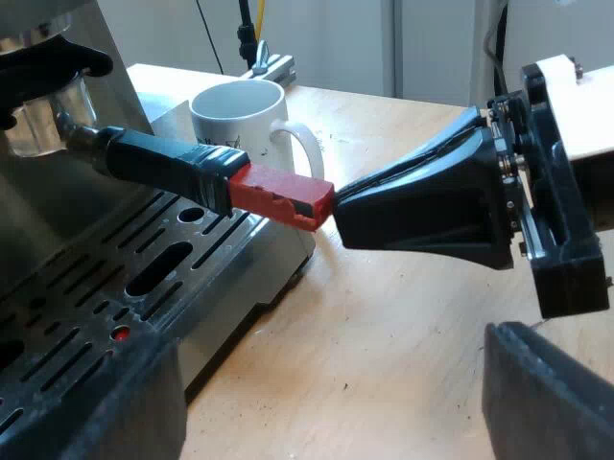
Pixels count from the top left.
[INFO] the wooden table located at (385,315) depth value: 401 mm
[INFO] the espresso machine located at (48,224) distance to camera: 388 mm
[INFO] the spot at (54,233) depth estimate: 393 mm
[INFO] the spot at (541,121) camera depth: 213 mm
[INFO] depth to the spot at (479,127): 233 mm
[INFO] true distance the espresso machine located at (48,224) to the wooden table located at (385,315): 234 mm
